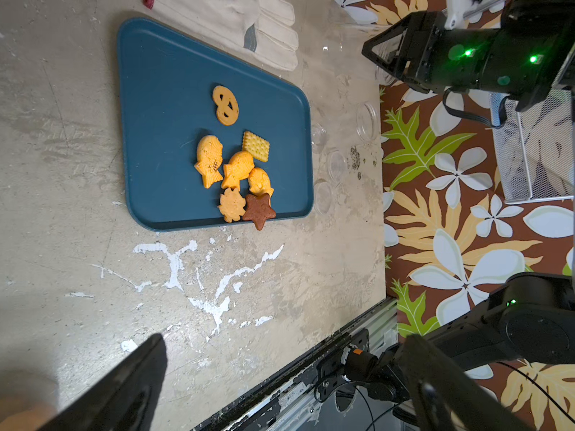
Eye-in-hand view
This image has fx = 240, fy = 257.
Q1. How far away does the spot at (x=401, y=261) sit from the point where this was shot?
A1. 76 cm

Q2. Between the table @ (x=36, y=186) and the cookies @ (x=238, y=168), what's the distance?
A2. 20 cm

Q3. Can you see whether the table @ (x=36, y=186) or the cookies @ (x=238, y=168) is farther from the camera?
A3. the cookies

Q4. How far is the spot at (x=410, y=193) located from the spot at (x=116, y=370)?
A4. 79 cm

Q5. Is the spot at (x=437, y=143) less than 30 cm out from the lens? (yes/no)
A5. no

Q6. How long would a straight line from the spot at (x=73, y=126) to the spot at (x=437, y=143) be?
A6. 78 cm

